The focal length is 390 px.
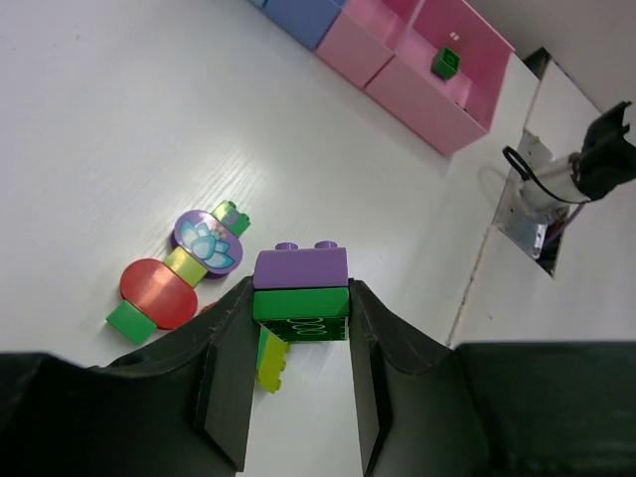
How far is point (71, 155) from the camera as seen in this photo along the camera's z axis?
32.5 centimetres

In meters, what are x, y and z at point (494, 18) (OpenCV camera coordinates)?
(0.311, -0.397, 0.693)

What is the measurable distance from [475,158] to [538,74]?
283 millimetres

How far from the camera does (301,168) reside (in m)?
0.423

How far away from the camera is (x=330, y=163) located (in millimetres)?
441

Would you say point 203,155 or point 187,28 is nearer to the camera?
point 203,155

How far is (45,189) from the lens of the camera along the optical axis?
311 mm

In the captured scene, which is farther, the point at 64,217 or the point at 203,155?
the point at 203,155

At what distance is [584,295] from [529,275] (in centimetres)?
12.3

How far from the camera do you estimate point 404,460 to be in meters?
0.062

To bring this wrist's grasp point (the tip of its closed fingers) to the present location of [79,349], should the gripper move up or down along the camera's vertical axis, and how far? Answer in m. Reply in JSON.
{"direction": "down", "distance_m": 0.066}

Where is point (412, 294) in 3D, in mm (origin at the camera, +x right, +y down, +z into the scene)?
(105, 64, 447)

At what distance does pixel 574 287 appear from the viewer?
1.888ft

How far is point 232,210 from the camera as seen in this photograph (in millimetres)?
344

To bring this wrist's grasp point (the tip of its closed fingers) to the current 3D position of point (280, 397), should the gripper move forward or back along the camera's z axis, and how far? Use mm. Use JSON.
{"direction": "forward", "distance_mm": 205}

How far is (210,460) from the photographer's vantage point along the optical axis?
3.09 inches

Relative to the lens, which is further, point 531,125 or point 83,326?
point 531,125

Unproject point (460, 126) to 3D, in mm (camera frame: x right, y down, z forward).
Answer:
(169, -136, 472)

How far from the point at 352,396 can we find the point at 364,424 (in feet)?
1.020

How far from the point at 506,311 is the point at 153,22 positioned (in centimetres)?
52.5

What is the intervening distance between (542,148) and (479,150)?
0.473 feet

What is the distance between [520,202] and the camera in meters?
0.562

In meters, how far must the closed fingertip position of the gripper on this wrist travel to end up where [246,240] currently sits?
0.237

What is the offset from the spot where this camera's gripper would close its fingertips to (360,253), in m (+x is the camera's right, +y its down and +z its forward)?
(0.049, -0.002, 0.280)

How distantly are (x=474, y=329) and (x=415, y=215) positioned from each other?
0.156 meters

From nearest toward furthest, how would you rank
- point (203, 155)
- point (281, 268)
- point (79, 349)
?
point (281, 268) → point (79, 349) → point (203, 155)

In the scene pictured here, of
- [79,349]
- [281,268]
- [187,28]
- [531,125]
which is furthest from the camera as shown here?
[531,125]
